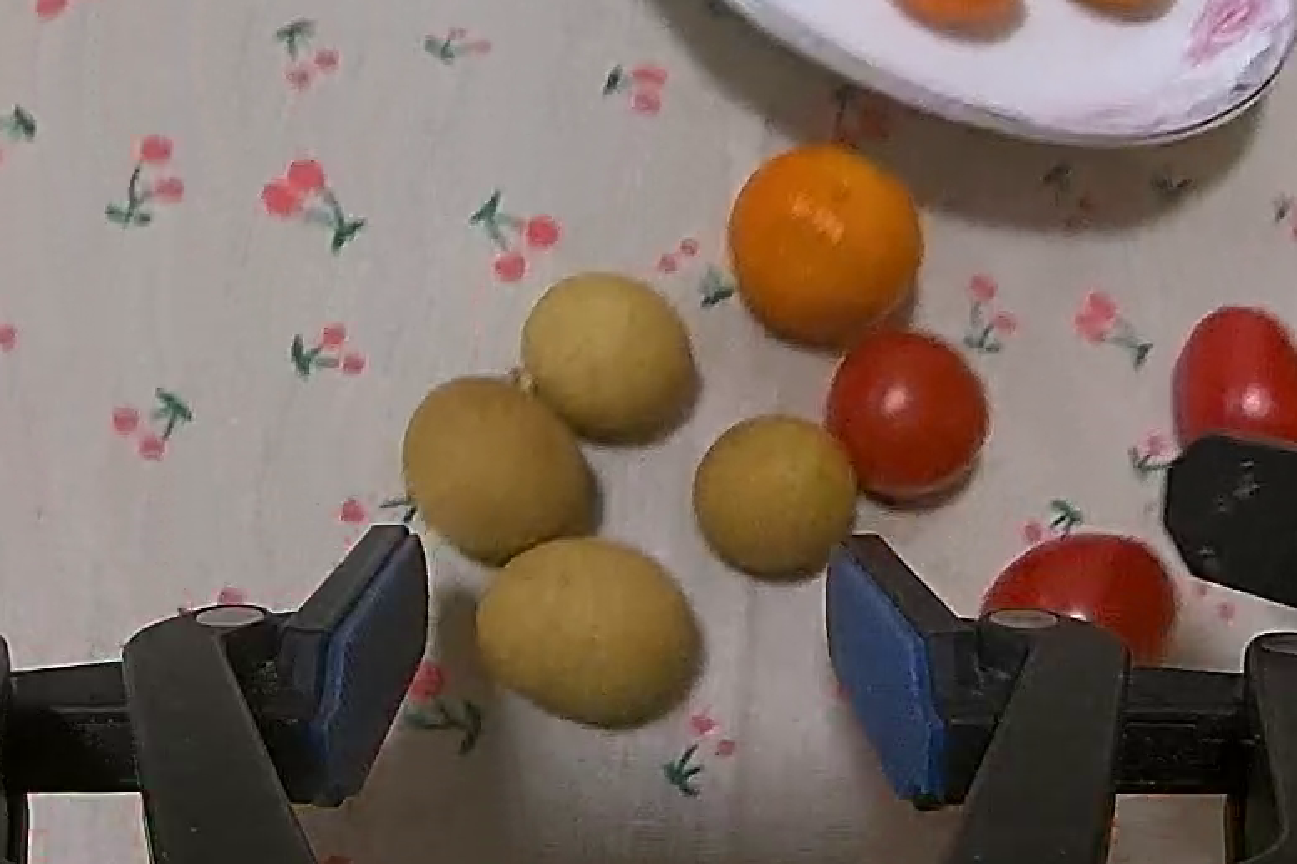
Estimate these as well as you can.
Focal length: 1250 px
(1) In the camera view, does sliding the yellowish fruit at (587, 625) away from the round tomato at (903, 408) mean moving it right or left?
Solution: left
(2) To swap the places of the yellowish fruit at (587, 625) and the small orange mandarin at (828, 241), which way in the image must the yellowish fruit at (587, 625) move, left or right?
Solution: right
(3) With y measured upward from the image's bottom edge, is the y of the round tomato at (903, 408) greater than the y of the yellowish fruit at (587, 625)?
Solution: yes
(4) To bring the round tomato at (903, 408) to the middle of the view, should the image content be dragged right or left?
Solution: left
